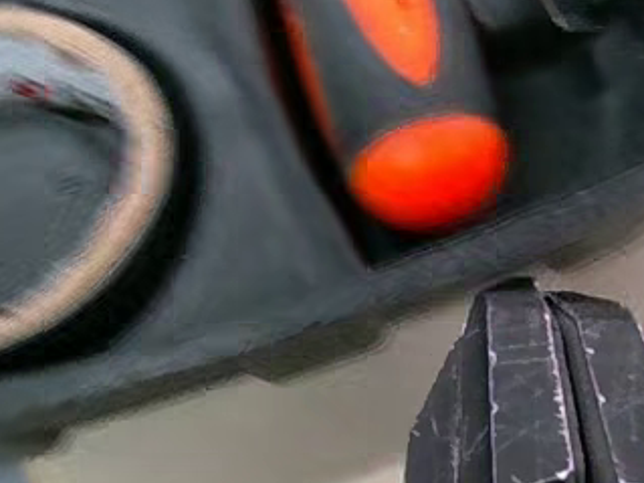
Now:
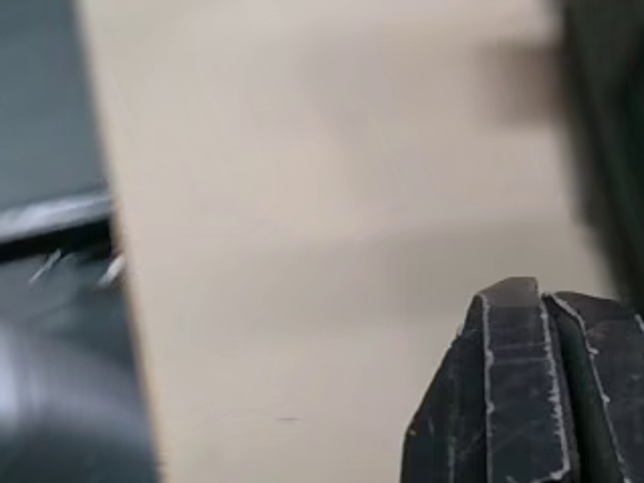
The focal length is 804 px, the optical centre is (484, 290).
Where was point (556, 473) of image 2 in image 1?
on the gripper
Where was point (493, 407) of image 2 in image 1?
on the gripper
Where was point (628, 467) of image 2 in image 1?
on the gripper
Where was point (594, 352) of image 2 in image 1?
on the gripper
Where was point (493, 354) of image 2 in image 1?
on the gripper
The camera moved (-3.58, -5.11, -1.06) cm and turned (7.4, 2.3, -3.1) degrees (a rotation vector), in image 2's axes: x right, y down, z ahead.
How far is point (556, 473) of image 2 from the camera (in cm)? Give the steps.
Same point in image 1: it moves with the camera, so can't triangulate
Depth by eye: about 6.5 cm
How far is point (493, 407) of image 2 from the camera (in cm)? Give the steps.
Same point in image 1: it moves with the camera, so can't triangulate
Depth by eye: about 7.1 cm
